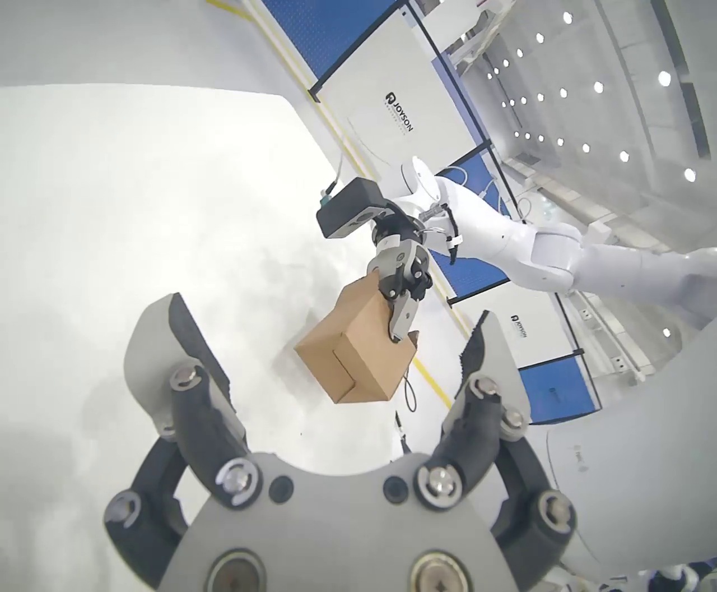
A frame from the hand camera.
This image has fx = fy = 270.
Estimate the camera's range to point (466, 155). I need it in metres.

Approximately 2.57 metres.

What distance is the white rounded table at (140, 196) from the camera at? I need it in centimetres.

Maybe 25 centimetres.

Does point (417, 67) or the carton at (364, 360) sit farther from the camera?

Looks like point (417, 67).

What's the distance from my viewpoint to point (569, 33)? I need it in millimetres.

Close to 3541 millimetres.

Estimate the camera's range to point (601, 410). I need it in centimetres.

I'd say 39 centimetres.

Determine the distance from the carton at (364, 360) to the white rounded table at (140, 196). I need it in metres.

Straight line: 0.27 metres.

